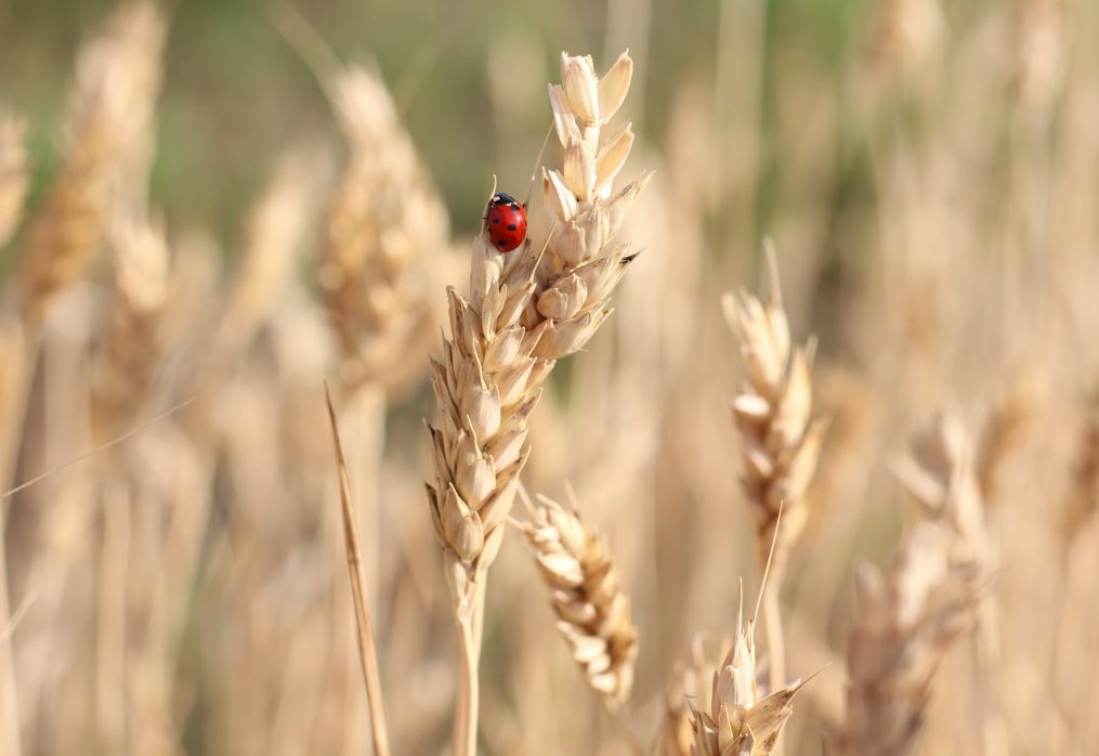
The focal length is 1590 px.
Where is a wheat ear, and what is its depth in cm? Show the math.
Position in the image: (775, 438)
Opposite edges: (768, 249), (782, 681)
Size in pixels = sqrt((782 - 768)**2 + (681 - 249)**2) = 432 px
Actual size ~ 5.6 cm
Distance = focal length * actual size / size in pixels = 1590 * 5.6 / 432 = 20.6 cm
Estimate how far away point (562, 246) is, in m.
0.172
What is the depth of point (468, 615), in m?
0.177
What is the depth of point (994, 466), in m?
0.274
